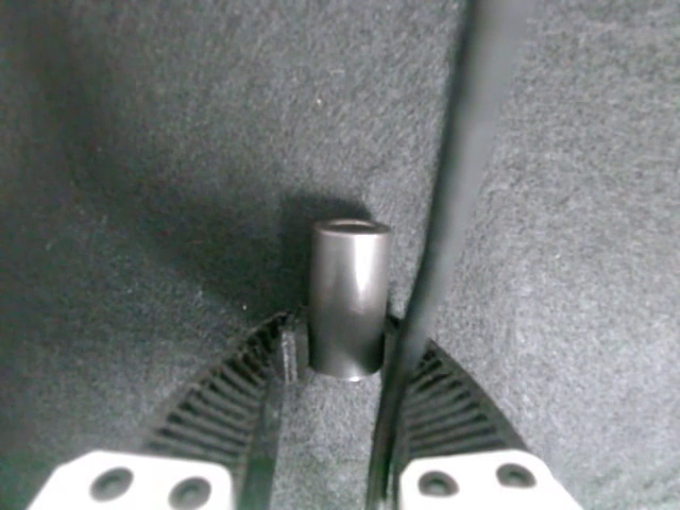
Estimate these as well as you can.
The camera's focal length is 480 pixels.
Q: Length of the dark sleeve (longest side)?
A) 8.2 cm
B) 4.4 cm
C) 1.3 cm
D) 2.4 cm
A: B) 4.4 cm
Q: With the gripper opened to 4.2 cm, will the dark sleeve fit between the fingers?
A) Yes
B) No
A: A) Yes
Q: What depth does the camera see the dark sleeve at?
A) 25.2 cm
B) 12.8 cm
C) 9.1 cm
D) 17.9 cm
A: B) 12.8 cm
